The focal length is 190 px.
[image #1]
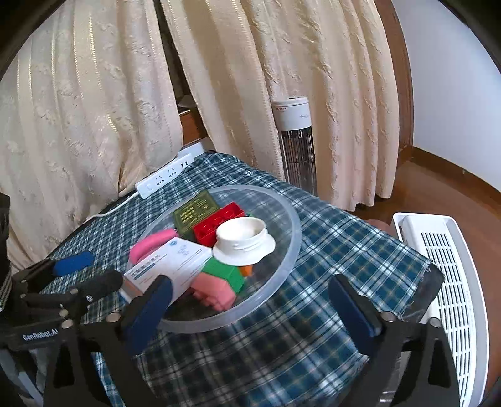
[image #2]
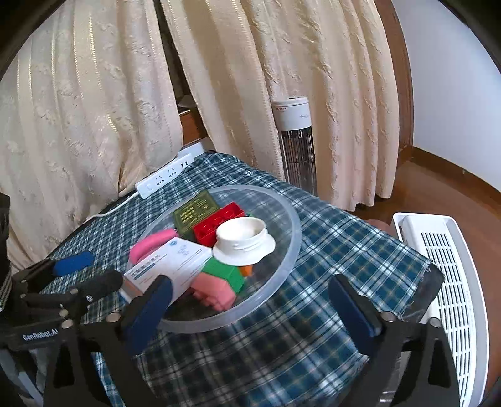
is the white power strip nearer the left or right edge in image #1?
left
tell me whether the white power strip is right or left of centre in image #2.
left
